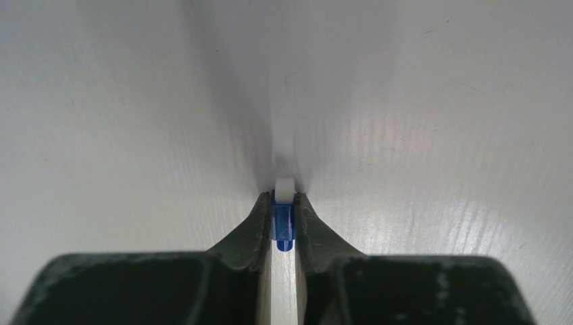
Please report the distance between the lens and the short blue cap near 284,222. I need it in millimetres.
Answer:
That's 140 mm.
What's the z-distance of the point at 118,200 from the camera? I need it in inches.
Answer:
The camera is 6.1 in from the point at 118,200.
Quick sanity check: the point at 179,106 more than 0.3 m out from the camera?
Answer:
No
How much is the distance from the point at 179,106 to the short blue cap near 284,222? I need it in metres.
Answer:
Close to 0.071 m.
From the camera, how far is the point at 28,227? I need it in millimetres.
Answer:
I'd estimate 169 mm.
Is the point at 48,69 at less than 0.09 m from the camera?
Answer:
No
